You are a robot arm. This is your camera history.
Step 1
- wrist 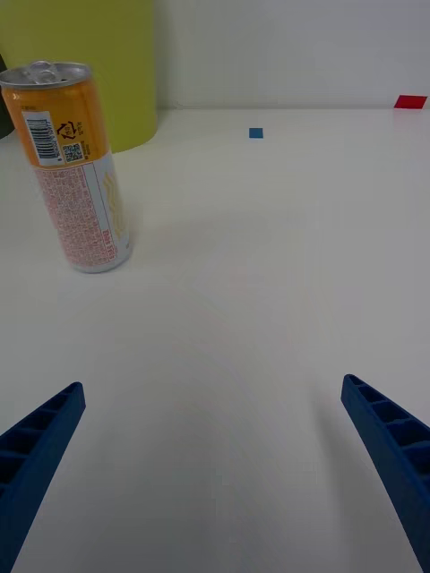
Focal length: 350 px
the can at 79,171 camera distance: 21.5 centimeters
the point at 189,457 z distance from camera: 17.4 centimeters
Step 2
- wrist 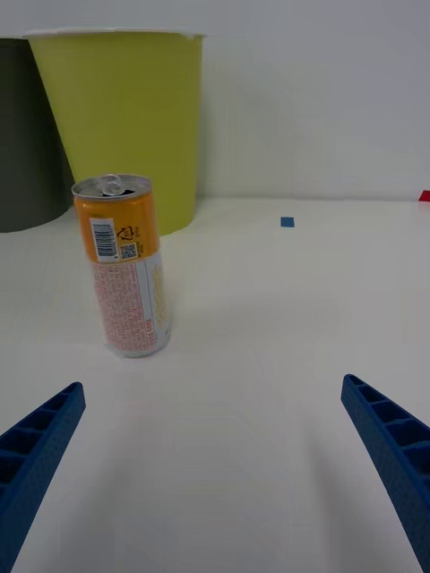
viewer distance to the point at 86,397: 25.1 centimeters
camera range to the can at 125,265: 23.3 centimeters
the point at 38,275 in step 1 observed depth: 27.6 centimeters
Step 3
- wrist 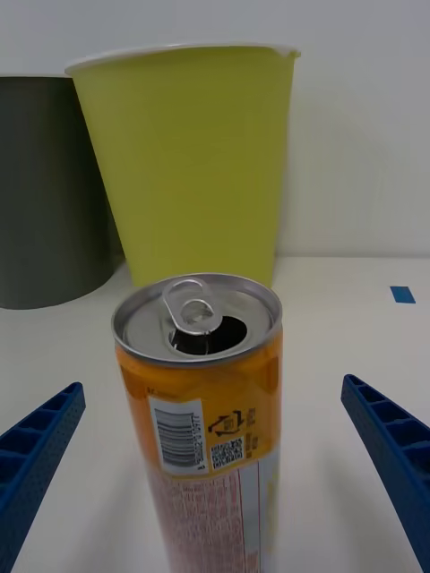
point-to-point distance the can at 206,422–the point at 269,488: 4.9 centimeters
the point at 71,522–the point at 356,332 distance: 26.2 centimeters
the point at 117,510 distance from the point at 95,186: 33.1 centimeters
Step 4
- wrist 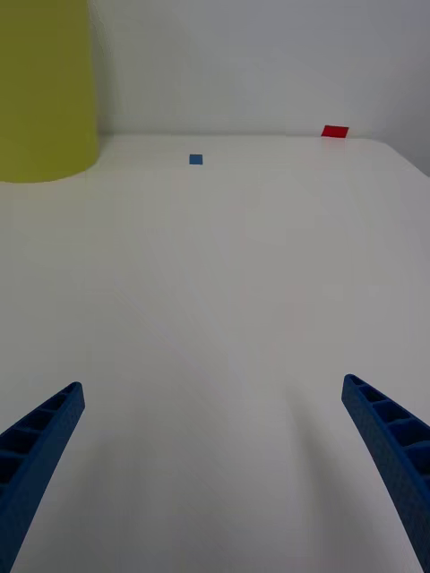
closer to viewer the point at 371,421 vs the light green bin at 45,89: the point at 371,421
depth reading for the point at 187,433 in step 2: 22.5 centimeters
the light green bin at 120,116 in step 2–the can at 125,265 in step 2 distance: 22.8 centimeters
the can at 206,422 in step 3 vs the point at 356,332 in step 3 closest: the can at 206,422 in step 3
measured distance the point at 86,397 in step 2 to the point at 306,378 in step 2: 16.1 centimeters
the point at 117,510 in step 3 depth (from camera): 18.8 centimeters
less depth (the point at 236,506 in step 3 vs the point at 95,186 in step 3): the point at 236,506 in step 3
